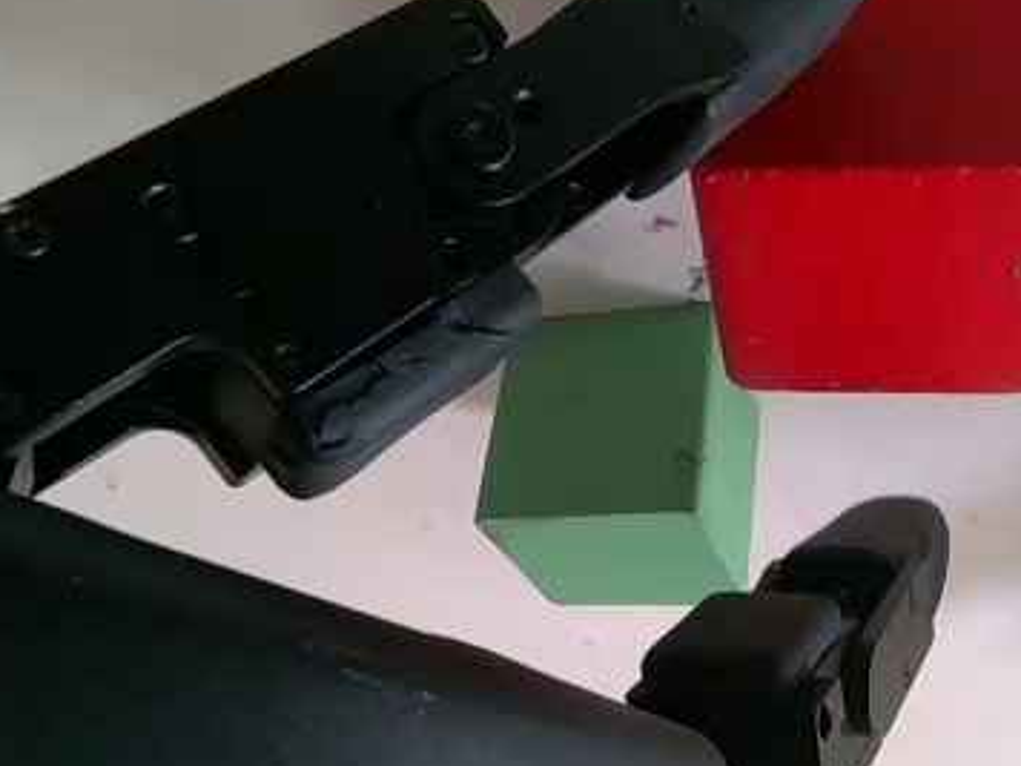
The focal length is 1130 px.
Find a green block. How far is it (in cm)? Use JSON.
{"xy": [612, 446], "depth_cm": 21.9}
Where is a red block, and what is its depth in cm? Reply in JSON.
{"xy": [913, 162], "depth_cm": 12.7}
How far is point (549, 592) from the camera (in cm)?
25.2
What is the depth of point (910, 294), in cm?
14.4
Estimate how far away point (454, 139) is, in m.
0.089
